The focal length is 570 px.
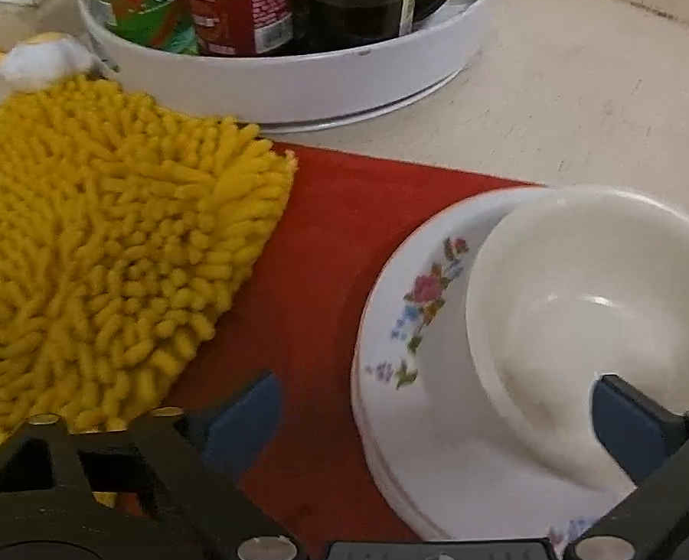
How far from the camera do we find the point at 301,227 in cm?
28.9

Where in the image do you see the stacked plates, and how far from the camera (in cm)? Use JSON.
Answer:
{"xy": [411, 337], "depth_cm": 22.3}

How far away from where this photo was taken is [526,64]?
1.214ft

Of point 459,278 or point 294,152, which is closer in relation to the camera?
point 459,278

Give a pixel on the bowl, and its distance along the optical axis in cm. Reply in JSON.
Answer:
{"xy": [622, 322], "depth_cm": 21.5}

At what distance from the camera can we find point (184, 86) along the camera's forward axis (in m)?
0.294

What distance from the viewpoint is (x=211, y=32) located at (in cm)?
29.1

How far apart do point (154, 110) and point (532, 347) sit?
243mm

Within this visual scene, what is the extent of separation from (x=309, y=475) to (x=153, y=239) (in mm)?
134

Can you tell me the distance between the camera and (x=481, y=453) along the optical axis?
0.196 metres

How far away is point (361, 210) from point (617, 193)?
0.439ft

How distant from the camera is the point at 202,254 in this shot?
26.4 centimetres

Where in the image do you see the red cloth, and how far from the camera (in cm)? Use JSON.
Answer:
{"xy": [327, 268], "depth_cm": 27.6}

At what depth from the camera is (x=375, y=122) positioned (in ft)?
1.101

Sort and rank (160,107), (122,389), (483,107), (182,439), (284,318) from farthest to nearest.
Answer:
(483,107), (160,107), (284,318), (122,389), (182,439)

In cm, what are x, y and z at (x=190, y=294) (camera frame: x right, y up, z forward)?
(-6.9, -0.7, 25.0)

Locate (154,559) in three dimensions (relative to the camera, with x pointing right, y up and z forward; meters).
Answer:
(-0.024, -0.034, 0.061)

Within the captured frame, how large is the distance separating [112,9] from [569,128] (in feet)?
0.979

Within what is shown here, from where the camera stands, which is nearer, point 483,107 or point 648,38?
point 483,107

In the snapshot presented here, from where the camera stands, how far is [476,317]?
178 mm
